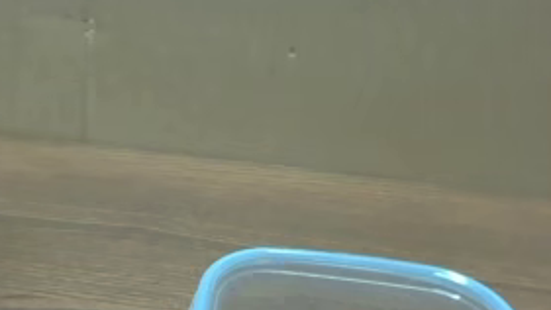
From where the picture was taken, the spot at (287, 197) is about 57.6 cm away.
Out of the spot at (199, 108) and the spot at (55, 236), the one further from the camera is the spot at (199, 108).
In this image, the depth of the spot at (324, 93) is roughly 60.9 cm.
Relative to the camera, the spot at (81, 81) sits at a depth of 61.2 cm.
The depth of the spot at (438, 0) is 57.4 cm.
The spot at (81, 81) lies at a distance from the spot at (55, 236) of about 19.6 cm.
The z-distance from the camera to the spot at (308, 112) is 61.7 cm.
